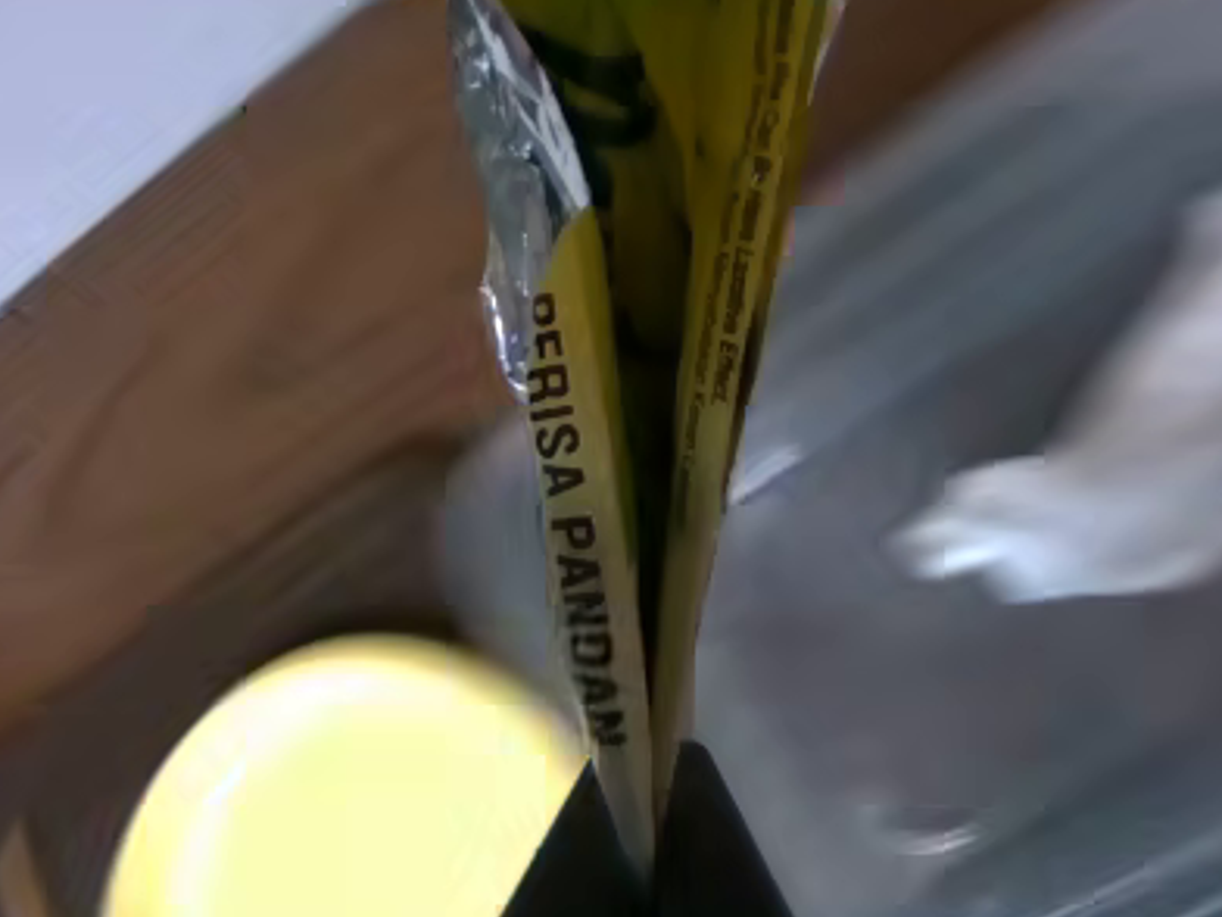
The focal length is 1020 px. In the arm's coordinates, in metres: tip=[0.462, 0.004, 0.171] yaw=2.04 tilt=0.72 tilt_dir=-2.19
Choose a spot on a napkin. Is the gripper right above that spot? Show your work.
Napkin: at (1207, 441)
Spot straight below the gripper: (902, 731)
Error right in the picture: about 0.072 m
Error up in the picture: about 0.065 m
Picture right, in the arm's axes = (cos(yaw), sin(yaw)) = (cos(2.04), sin(2.04)) = (-0.452, 0.892)
Picture up, in the arm's axes = (-sin(yaw), cos(yaw)) = (-0.892, -0.452)
Move = error right * picture right + error up * picture up = 0.072 * (-0.452, 0.892) + 0.065 * (-0.892, -0.452) = (-0.091, 0.035) m
New position = tip + move = (0.462, 0.004) + (-0.091, 0.035) = (0.371, 0.039) m
Distance to move = sqrt((-0.091)^2 + 0.035^2) = 0.097 m
Lined up (within 0.02 m)? 0.097 >= 0.02, so no
